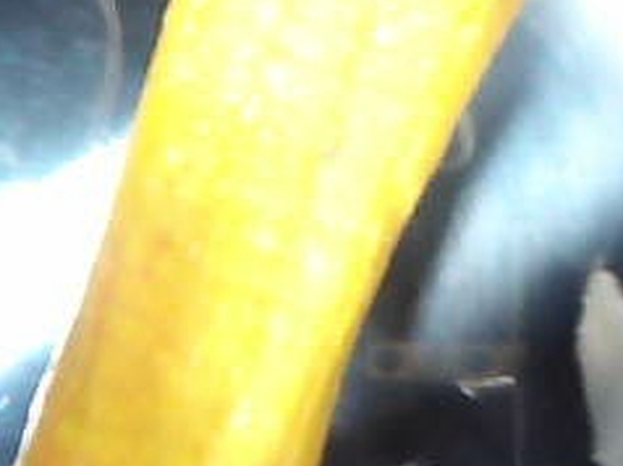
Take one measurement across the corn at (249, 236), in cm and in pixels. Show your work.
True span ≈ 3.0 cm
Edge pixels: (118, 193), (377, 278)
Apparent span = √((377 - 118)² + (278 - 193)²) = 273 px
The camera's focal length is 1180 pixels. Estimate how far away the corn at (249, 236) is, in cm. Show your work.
Depth = focal length × true span / apparent span = 1180 × 3.0 / 273 = 13.0 cm
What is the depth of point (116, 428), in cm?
12.4
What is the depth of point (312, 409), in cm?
12.5
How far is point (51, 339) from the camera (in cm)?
17.2
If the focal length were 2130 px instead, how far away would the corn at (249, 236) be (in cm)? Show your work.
Depth = focal length × true span / apparent span = 2130 × 3.0 / 273 = 23.4 cm
